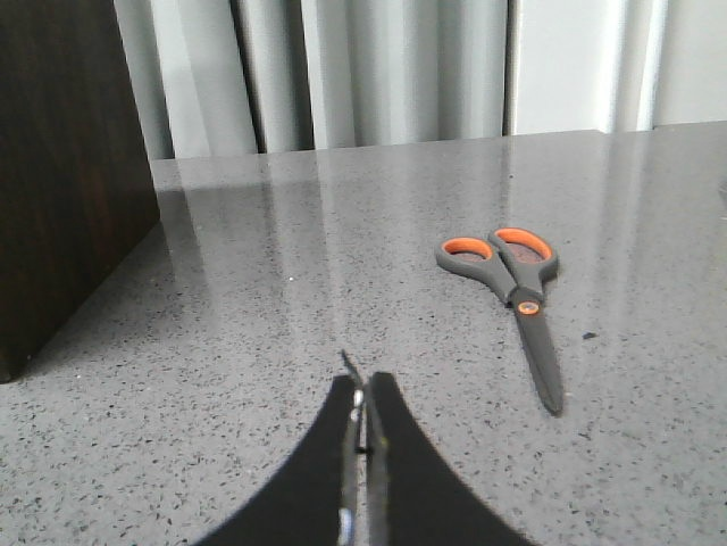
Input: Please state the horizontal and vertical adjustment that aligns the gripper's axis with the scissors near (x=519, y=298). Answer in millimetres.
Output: right by 88 mm, down by 60 mm
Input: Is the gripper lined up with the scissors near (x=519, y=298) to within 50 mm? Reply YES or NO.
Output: NO
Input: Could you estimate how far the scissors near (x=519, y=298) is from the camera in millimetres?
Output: 316 mm
